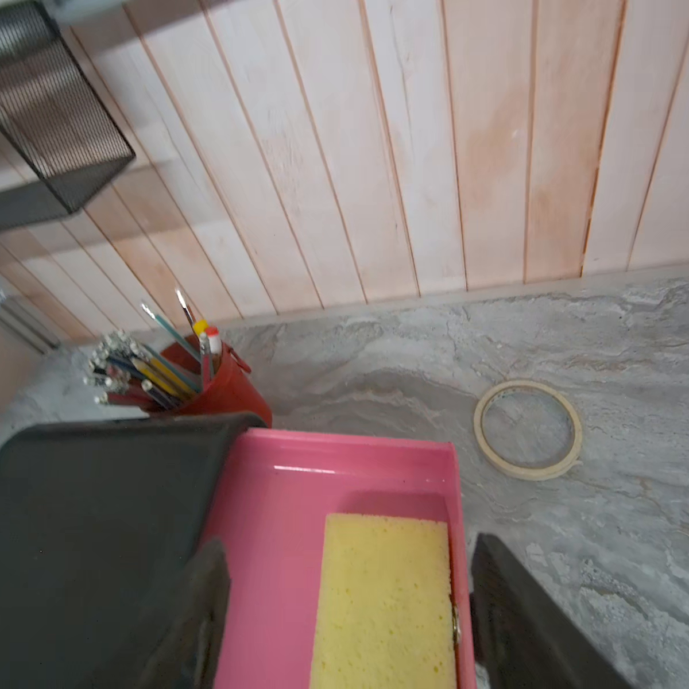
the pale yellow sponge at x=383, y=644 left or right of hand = Right
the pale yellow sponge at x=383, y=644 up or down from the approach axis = Down
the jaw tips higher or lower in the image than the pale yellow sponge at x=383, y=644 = Higher
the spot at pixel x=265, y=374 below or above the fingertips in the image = Above
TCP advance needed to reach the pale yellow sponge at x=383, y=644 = 4.3 centimetres
